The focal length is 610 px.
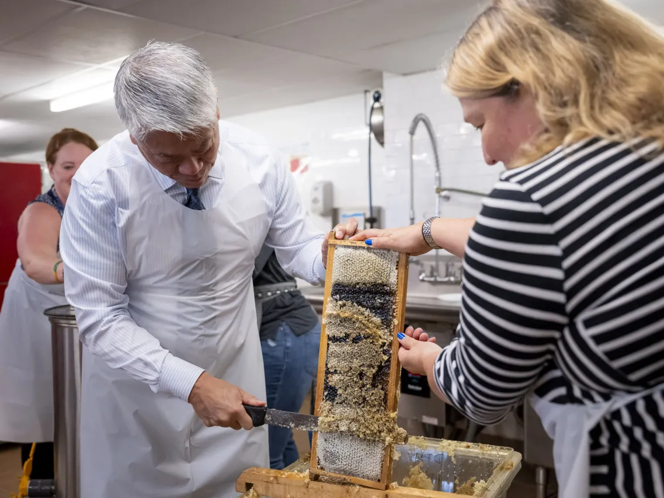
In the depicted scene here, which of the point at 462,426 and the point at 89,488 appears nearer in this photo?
the point at 89,488

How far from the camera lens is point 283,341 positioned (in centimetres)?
232

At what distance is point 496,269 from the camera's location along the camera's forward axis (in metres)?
0.86

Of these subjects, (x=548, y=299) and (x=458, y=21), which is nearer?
(x=548, y=299)

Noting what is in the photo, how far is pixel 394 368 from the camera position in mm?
1367

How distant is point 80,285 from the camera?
63.3 inches

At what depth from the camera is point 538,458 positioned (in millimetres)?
2804

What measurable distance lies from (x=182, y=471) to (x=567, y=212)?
4.33ft

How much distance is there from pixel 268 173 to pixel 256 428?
0.76 m

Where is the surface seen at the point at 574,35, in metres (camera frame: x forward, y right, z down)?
(0.89, 0.35, -0.31)

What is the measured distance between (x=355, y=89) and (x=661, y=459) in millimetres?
4110

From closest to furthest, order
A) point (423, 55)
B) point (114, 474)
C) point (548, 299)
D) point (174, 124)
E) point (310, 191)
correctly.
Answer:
point (548, 299), point (174, 124), point (114, 474), point (423, 55), point (310, 191)

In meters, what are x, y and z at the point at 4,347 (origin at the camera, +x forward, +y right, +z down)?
(2.93, -1.56, 0.47)

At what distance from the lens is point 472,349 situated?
928 millimetres

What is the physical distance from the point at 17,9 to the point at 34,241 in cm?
105

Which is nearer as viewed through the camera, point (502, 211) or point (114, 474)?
point (502, 211)

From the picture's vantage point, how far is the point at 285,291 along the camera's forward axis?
2.41m

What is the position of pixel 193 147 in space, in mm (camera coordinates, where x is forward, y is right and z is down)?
(1486, -337, -246)

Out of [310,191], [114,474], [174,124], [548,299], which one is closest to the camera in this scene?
[548,299]

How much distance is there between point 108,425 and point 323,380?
698mm

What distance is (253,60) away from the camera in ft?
12.2

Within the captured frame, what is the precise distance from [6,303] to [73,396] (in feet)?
3.04

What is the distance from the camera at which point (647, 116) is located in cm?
85
